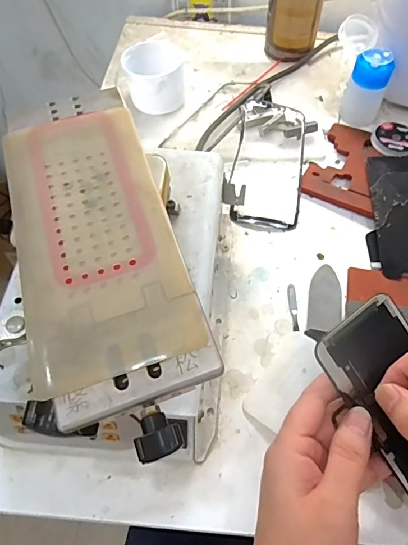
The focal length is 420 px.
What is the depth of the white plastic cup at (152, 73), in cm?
47.5
